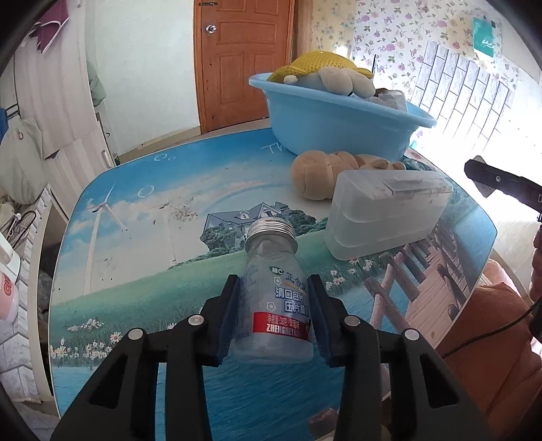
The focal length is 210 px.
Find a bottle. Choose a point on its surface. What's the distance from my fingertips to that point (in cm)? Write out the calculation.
Where the fingertips would meet: at (271, 281), depth ≈ 13.1 cm
Bottle: at (273, 314), depth ≈ 8.4 cm
Forward = object depth - fingertip depth = 8.4 - 13.1 = -4.7 cm
Right of the fingertips ≈ 0.1 cm
Down from the fingertips ≈ 0.3 cm
Distance = sqrt(forward^2 + right^2 + down^2) = sqrt((-4.7)^2 + 0.1^2 + 0.3^2) = 4.7 cm
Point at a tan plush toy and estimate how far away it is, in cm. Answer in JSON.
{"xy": [315, 170], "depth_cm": 16.2}
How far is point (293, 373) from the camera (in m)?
0.10
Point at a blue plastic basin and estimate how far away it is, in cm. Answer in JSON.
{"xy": [307, 118], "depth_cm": 18.2}
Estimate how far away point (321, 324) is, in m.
0.08
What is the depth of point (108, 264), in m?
0.14
